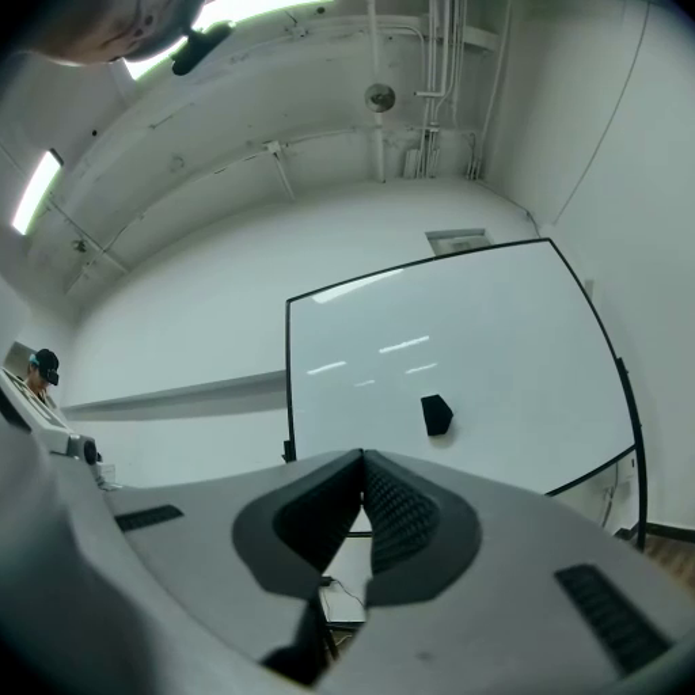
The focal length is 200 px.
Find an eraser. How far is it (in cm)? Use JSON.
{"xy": [435, 414], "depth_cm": 53.0}
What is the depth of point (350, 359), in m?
0.676
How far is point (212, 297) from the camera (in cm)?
112.8
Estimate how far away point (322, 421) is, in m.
0.623
